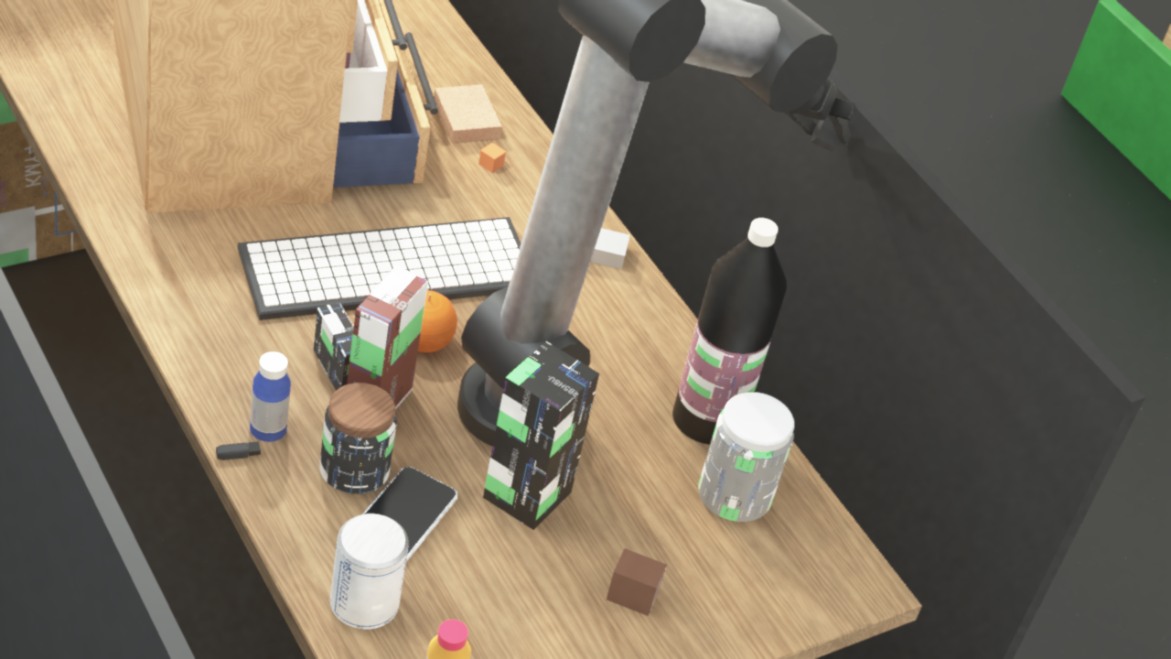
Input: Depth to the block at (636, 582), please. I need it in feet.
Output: The camera is separated from the block at (636, 582) by 7.3 ft.
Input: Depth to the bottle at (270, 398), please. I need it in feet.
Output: The camera is separated from the bottle at (270, 398) by 7.5 ft.
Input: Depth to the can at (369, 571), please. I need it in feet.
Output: The camera is separated from the can at (369, 571) by 6.9 ft.
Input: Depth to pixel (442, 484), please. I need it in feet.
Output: The camera is separated from pixel (442, 484) by 7.6 ft.
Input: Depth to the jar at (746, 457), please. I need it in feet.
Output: The camera is separated from the jar at (746, 457) by 7.5 ft.
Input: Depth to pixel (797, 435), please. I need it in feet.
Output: The camera is separated from pixel (797, 435) by 9.3 ft.
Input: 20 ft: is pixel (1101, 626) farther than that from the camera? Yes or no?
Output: no
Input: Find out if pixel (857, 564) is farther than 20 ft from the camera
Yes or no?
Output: no
